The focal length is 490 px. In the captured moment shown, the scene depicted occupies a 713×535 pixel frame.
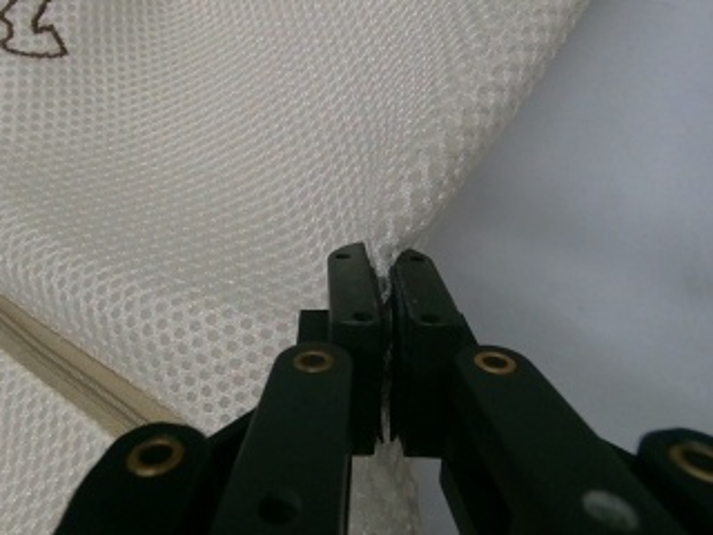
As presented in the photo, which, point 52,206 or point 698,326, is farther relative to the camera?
point 52,206

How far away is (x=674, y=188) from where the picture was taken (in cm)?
14.5

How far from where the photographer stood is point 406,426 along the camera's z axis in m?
0.082

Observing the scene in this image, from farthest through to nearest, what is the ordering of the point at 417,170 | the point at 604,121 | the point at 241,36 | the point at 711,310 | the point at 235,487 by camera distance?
the point at 241,36
the point at 604,121
the point at 711,310
the point at 417,170
the point at 235,487

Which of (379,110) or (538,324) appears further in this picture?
(379,110)

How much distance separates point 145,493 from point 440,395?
1.79 inches

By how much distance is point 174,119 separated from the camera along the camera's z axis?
0.193m

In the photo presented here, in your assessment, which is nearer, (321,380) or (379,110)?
(321,380)

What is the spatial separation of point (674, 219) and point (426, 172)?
8.2 centimetres

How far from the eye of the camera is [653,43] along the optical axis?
0.544ft

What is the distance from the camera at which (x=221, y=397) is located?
124 millimetres

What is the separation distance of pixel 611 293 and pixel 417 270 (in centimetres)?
7.2

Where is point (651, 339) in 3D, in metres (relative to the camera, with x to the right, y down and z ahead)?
(0.077, 0.019, 0.130)

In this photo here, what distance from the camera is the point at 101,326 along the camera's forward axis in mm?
154

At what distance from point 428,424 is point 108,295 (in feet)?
0.400

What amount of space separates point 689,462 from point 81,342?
0.166 meters

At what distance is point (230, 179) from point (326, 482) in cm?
14.4

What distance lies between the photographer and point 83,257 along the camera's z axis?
16.4cm

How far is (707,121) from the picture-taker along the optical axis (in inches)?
5.97

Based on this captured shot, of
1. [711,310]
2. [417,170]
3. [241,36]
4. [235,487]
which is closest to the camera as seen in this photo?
[235,487]

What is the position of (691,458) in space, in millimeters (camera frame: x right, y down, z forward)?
(38, 22, 57)

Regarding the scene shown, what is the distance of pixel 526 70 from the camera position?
0.115 m

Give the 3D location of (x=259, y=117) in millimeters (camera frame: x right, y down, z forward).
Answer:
(-37, -57, 183)
